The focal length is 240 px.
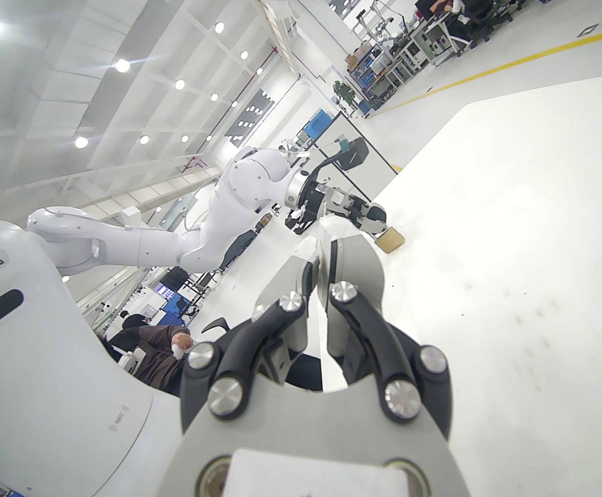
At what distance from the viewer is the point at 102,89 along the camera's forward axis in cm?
327.0

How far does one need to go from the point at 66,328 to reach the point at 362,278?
1.585ft

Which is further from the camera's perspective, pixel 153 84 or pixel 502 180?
pixel 153 84

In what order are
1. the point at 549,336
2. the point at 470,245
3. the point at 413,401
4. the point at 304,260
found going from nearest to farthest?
the point at 413,401, the point at 304,260, the point at 549,336, the point at 470,245

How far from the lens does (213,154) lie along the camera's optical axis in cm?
609.3

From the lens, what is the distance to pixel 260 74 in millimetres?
5578

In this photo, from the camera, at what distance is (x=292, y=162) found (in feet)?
1.45

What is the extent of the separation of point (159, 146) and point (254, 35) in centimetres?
338.7

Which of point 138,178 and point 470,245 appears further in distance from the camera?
point 138,178

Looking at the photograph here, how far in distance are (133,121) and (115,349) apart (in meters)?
4.81

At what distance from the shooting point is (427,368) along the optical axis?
6.7 centimetres

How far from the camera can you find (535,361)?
0.562ft

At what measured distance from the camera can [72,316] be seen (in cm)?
37.7

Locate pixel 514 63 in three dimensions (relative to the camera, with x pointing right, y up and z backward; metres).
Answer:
(2.076, 1.788, -1.971)

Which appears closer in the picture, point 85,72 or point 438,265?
point 438,265

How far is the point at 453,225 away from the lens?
34.3 centimetres

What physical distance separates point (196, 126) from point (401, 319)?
6.97 m

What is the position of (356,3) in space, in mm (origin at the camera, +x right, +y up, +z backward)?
(1303, 5744, -4911)

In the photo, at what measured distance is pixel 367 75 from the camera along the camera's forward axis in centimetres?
527.5

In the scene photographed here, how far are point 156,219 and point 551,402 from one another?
6818mm

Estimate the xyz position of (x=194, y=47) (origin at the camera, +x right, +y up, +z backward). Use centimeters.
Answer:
(-198.2, 374.5, -406.2)

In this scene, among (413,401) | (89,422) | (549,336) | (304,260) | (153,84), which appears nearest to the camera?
(413,401)

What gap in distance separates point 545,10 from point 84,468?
4.67 meters
